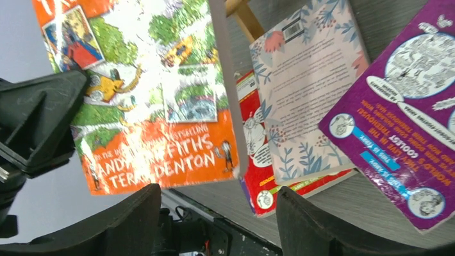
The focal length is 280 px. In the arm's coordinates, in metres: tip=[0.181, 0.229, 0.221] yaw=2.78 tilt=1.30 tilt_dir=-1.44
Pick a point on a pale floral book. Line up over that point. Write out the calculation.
Pale floral book: pixel (309, 58)
Going straight down, the gripper lands at: (378, 192)
Error right in the picture ≈ -0.070 m
Error up in the picture ≈ 0.151 m
Picture right, in the arm's axes = (cos(yaw), sin(yaw)) = (cos(2.78), sin(2.78)) = (-0.935, 0.354)
Picture up, in the arm's axes = (-sin(yaw), cos(yaw)) = (-0.354, -0.935)
Move = error right · picture right + error up · picture up = -0.070 · (-0.935, 0.354) + 0.151 · (-0.354, -0.935) = (0.012, -0.166) m
New position = tip + move = (0.181, 0.229) + (0.012, -0.166) = (0.193, 0.063) m
Length of the move = √(0.012² + (-0.166)²) = 0.166 m
Lined up before moving (within 0.02 m)? 0.166 ≥ 0.02, so no
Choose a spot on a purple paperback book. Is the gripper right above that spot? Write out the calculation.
Purple paperback book: pixel (411, 122)
Going straight down, the gripper lands at: (378, 192)
Error right in the picture ≈ 0.028 m
Error up in the picture ≈ 0.053 m
Picture right, in the arm's axes = (cos(yaw), sin(yaw)) = (cos(2.78), sin(2.78)) = (-0.935, 0.354)
Picture up, in the arm's axes = (-sin(yaw), cos(yaw)) = (-0.354, -0.935)
Move = error right · picture right + error up · picture up = 0.028 · (-0.935, 0.354) + 0.053 · (-0.354, -0.935) = (-0.045, -0.040) m
New position = tip + move = (0.181, 0.229) + (-0.045, -0.040) = (0.136, 0.189) m
Length of the move = √((-0.045)² + (-0.040)²) = 0.060 m
Lined up (within 0.02 m)? 0.060 ≥ 0.02, so no
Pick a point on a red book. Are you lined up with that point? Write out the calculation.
Red book: pixel (260, 187)
Going straight down, the gripper lands at: (378, 192)
Error right in the picture ≈ -0.148 m
Error up in the picture ≈ 0.007 m
Picture right, in the arm's axes = (cos(yaw), sin(yaw)) = (cos(2.78), sin(2.78)) = (-0.935, 0.354)
Picture up, in the arm's axes = (-sin(yaw), cos(yaw)) = (-0.354, -0.935)
Move = error right · picture right + error up · picture up = -0.148 · (-0.935, 0.354) + 0.007 · (-0.354, -0.935) = (0.136, -0.059) m
New position = tip + move = (0.181, 0.229) + (0.136, -0.059) = (0.317, 0.170) m
Length of the move = √(0.136² + (-0.059)²) = 0.148 m
Lined up (within 0.02 m)? 0.148 ≥ 0.02, so no
